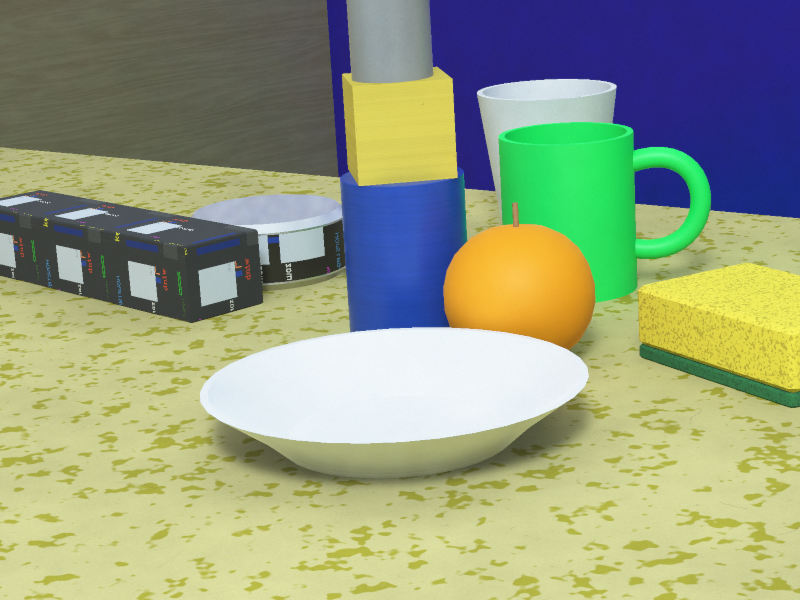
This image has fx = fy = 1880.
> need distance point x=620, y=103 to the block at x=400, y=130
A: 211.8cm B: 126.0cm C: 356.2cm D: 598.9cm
C: 356.2cm
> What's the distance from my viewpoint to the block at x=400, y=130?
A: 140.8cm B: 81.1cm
B: 81.1cm
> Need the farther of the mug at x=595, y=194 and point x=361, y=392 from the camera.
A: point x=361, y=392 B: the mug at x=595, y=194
B: the mug at x=595, y=194
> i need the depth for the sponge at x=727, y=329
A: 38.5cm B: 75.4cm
B: 75.4cm
